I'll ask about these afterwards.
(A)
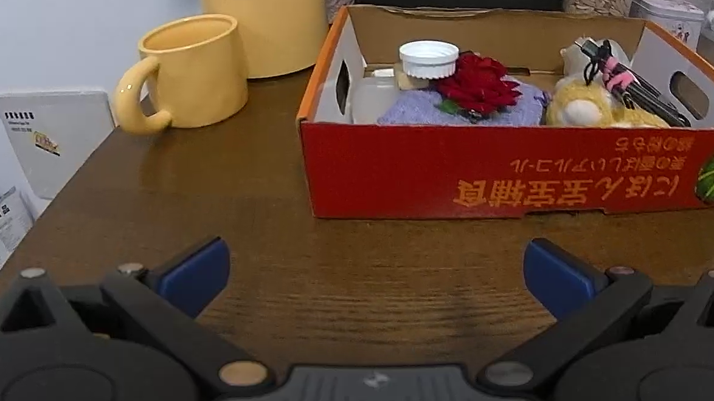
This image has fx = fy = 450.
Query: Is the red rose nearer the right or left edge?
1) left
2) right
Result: 2) right
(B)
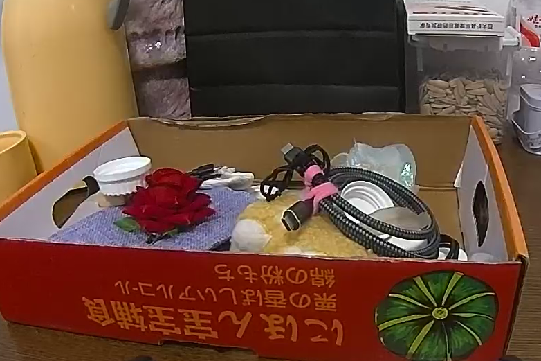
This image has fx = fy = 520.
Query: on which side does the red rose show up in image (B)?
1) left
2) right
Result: 1) left
